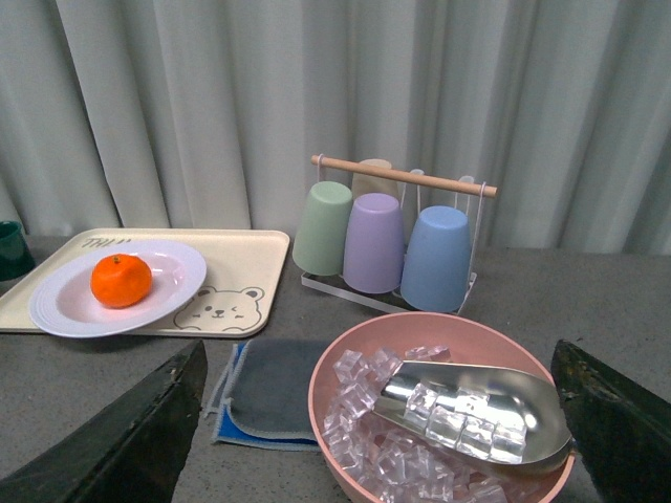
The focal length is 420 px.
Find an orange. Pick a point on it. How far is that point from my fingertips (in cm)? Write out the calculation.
Where the fingertips would meet: at (368, 350), depth ≈ 10.0 cm
Orange: at (121, 279), depth ≈ 54.6 cm
Forward = object depth - fingertip depth = 54.6 - 10.0 = 44.6 cm
Right of the fingertips ≈ -29.1 cm
Down from the fingertips ≈ 0.7 cm
Distance = √(forward² + right² + down²) = √(44.6² + (-29.1)² + 0.7²) = 53.3 cm
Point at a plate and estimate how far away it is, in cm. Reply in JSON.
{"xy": [58, 304], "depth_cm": 54.4}
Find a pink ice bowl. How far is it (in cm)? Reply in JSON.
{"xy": [346, 362], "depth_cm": 37.8}
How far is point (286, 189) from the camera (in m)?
0.700
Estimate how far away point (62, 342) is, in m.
0.525
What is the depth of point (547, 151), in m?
0.655
